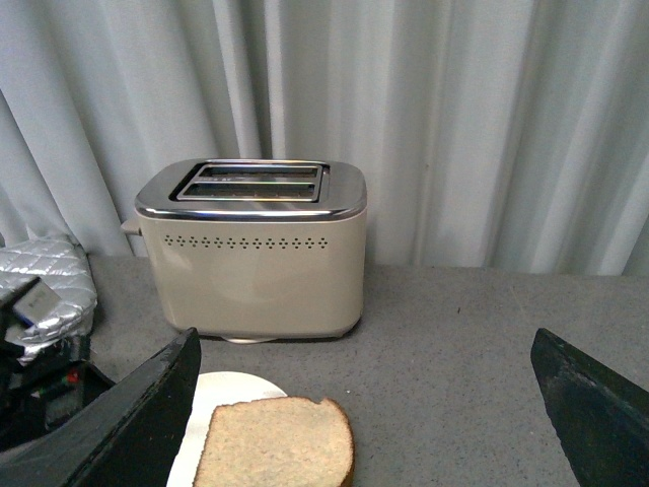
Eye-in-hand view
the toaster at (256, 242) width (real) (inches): 9.2
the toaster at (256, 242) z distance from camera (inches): 16.2
